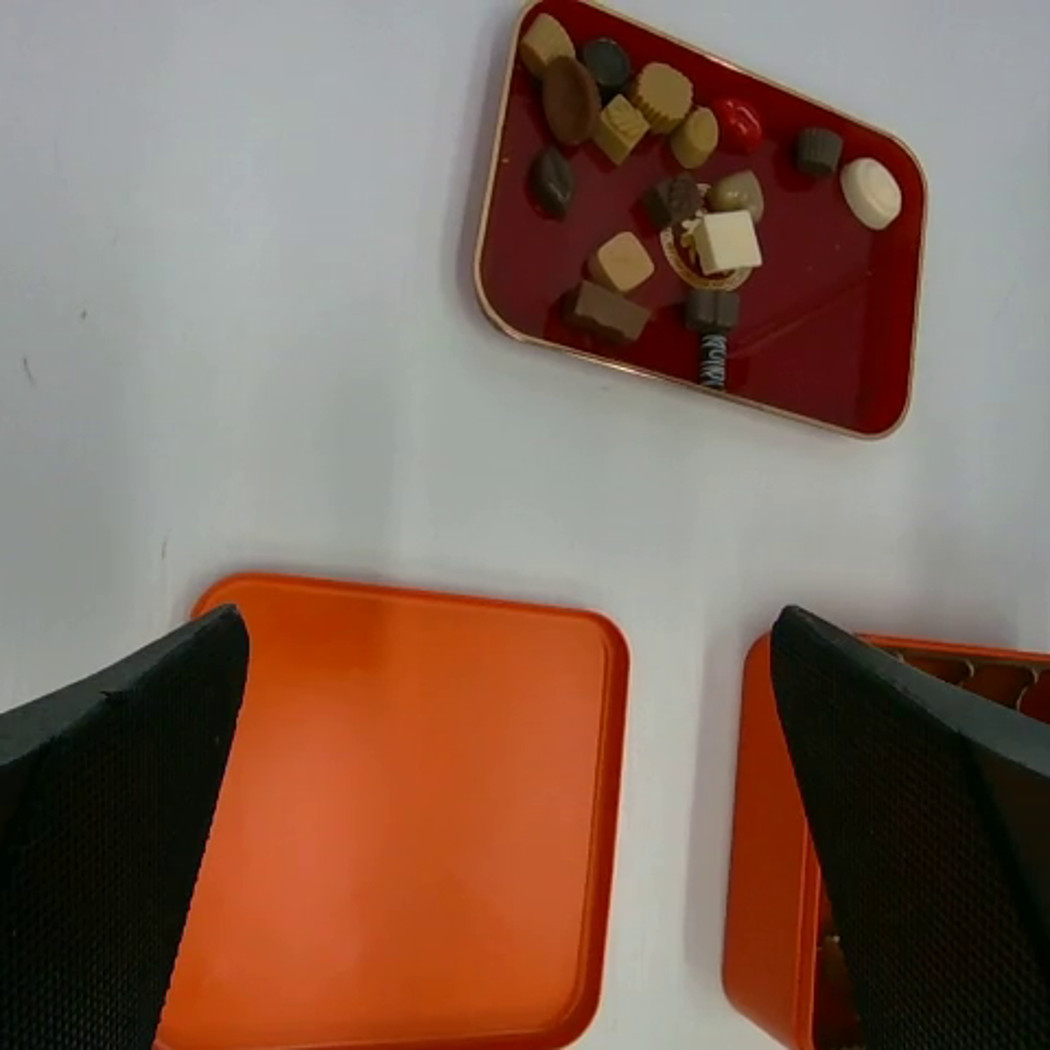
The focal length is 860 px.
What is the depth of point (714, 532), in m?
0.414
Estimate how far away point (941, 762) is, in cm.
9.2
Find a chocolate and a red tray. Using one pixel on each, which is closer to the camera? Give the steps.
Chocolate: at (600, 311), depth ≈ 37.9 cm
Red tray: at (823, 337), depth ≈ 44.7 cm
Depths: 37.9 < 44.7
Closer: chocolate
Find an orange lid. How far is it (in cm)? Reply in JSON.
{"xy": [405, 876], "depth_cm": 34.7}
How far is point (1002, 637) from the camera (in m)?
0.477
